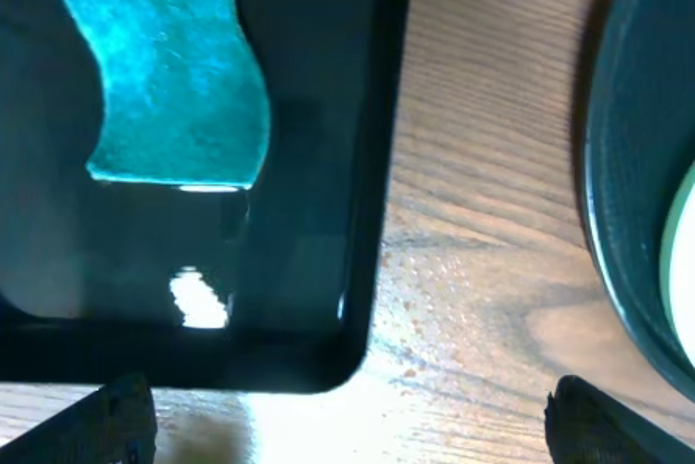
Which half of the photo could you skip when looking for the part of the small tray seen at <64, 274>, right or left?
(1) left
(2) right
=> (2)
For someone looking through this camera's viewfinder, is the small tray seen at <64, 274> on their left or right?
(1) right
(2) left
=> (2)
